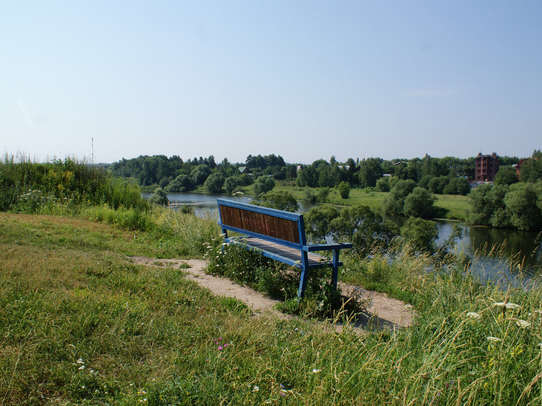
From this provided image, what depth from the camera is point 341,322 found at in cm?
420

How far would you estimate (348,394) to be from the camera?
216 centimetres

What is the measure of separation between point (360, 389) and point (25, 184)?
11.7 m

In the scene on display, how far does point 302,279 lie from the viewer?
4.43m

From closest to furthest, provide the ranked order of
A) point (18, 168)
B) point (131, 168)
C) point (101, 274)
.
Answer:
point (101, 274), point (18, 168), point (131, 168)

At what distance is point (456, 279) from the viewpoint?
221 inches

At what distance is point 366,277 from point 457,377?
4.47 metres

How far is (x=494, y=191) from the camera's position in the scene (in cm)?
5000

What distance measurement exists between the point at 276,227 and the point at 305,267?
73 cm

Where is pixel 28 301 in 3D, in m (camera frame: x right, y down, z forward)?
(-2.00, 0.81, 3.22)

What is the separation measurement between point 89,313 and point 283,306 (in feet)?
6.65

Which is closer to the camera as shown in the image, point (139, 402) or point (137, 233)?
point (139, 402)

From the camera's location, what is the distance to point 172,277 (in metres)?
5.02

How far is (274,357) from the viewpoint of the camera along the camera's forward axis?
2717 millimetres

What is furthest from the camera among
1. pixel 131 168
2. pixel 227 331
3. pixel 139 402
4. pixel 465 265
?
pixel 131 168

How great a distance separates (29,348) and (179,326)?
1065 mm

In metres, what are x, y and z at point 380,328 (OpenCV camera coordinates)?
(1.09, 1.25, 3.89)

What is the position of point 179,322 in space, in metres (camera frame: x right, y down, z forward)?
(-0.77, 1.02, 3.31)

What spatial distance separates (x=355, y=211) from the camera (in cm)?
3924

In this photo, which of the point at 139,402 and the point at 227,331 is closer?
the point at 139,402

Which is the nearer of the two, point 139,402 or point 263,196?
point 139,402

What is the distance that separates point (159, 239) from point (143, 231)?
86 cm

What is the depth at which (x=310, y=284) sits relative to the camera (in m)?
4.49
